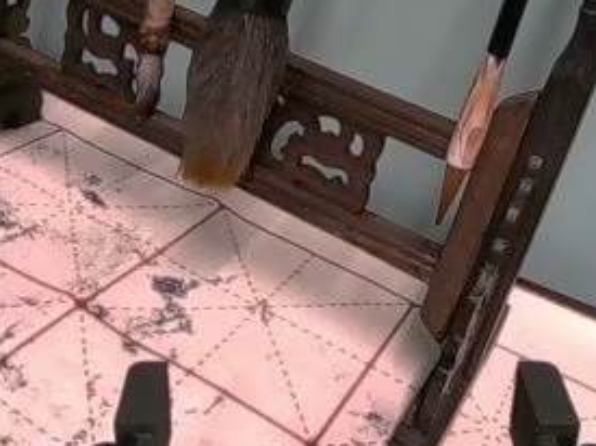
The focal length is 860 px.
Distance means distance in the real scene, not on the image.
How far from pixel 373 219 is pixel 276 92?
0.060 m

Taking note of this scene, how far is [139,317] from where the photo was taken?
332 mm

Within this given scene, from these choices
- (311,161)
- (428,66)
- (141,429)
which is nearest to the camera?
(141,429)

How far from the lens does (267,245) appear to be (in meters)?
0.387

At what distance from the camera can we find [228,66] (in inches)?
10.94

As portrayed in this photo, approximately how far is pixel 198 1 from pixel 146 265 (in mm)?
160

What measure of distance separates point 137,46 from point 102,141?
119 millimetres

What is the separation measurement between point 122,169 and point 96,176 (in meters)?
0.014

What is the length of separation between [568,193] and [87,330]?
21.7cm

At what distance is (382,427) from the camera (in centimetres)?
31.0

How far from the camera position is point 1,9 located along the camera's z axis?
1.181ft

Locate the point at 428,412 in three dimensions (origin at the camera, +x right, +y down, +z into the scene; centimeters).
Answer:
(4.2, 6.1, 28.4)

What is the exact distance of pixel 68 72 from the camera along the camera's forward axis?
35.5cm

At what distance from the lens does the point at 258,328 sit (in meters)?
0.340

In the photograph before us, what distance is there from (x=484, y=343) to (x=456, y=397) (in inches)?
0.81

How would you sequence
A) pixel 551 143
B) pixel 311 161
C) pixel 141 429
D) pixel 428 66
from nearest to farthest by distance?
pixel 141 429
pixel 551 143
pixel 311 161
pixel 428 66

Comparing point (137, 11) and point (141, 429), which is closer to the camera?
point (141, 429)

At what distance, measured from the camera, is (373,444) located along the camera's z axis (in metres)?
0.302

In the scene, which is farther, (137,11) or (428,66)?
(428,66)

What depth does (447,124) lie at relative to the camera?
27.7 centimetres

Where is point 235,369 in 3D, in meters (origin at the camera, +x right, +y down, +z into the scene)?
(-0.023, 0.053, 0.319)

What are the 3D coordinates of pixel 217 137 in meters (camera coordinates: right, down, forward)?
(-0.028, -0.030, 0.293)

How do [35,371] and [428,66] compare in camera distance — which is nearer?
[35,371]
